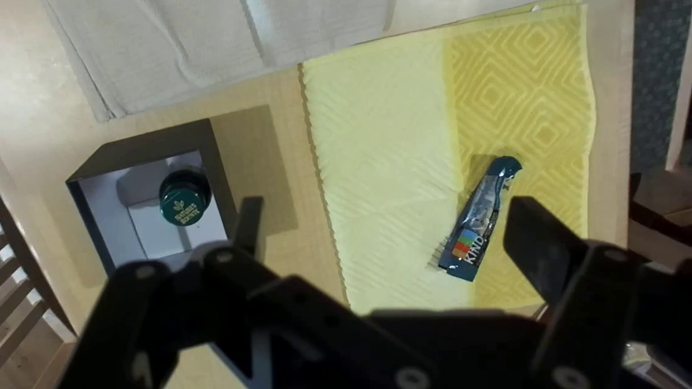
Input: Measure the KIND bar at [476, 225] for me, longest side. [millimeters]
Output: 159 mm
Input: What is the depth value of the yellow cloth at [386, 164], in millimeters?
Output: 530 mm
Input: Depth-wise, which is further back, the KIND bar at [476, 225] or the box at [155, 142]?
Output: the KIND bar
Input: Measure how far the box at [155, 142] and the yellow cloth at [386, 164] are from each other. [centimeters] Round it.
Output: 26 cm
